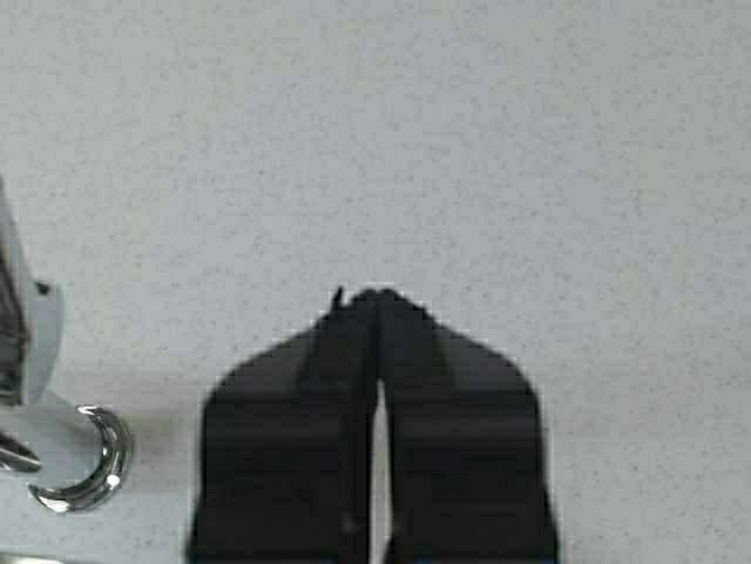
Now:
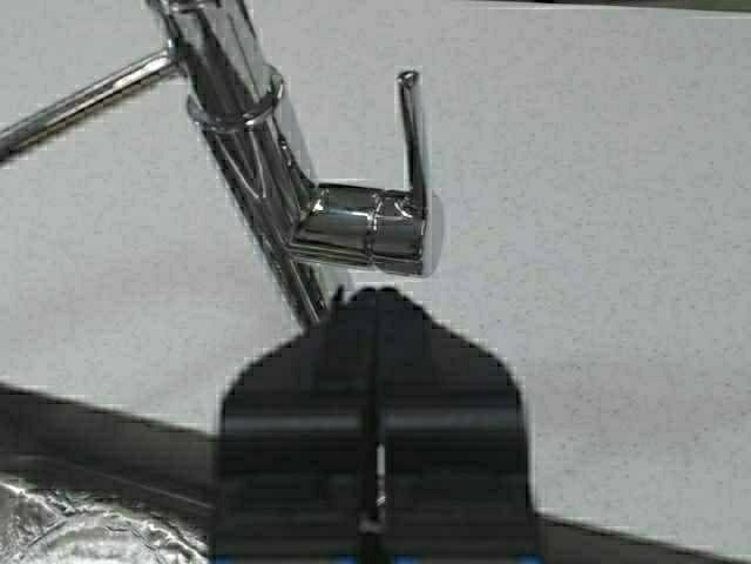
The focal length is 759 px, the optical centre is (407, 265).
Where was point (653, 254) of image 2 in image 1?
[439, 231]
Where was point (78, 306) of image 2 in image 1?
out of view
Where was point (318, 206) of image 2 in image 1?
out of view
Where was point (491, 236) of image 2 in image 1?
[242, 225]
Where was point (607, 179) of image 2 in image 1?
[383, 136]
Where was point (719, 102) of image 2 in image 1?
[514, 26]
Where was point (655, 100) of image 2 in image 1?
[439, 28]
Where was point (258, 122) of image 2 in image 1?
out of view
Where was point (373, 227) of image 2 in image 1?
out of view
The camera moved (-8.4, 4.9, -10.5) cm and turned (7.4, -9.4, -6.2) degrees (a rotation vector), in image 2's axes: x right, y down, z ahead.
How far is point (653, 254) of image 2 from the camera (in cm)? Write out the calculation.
Same point in image 1: (439, 231)
Lens distortion: small
With the camera's turn undone = (439, 231) rotated by (-7.4, 9.4, 6.2) degrees = (564, 340)
Disparity in x = 564 − 653 = -89 px
Pixels from centre = 564 − 407 = 157 px
Depth = (focal length × move right − pixels from centre × move ahead) / disparity = (759 × (-8.4) − 157 × (-10.5)) / (-89) = (-6375.6 − (-1648.5)) / (-89) = -4727.1 / (-89) = 53.1 cm
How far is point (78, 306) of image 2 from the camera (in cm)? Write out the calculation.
Same point in image 1: out of view, so can't triangulate
Depth ≈ 57.1 cm
